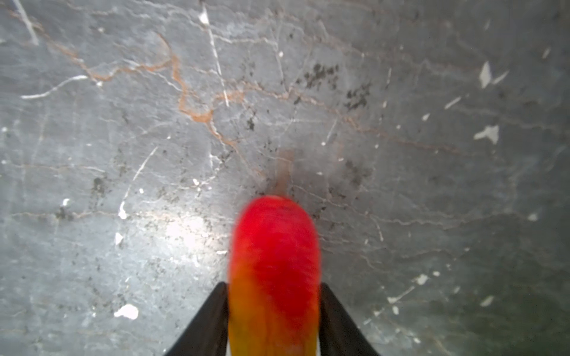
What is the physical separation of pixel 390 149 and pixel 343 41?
1.96 inches

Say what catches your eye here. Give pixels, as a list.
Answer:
- red-orange mango-like fruit [275,240]

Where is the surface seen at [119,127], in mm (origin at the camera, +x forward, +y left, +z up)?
(93, 72, 22)

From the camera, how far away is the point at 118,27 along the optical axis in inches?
3.43

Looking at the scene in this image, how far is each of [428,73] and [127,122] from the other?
13.8 centimetres

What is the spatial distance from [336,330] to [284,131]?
7.4 cm

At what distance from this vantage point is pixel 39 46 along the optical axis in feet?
0.290

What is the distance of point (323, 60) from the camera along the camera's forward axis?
0.088m

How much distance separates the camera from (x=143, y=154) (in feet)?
0.310

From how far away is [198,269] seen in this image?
0.335 feet

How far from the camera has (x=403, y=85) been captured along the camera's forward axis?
8.9 centimetres

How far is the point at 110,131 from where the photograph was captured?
0.306ft

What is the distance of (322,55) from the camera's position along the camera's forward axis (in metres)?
0.088

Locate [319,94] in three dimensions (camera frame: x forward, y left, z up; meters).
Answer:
(0.090, -0.020, 0.035)

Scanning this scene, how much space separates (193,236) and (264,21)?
0.322 ft
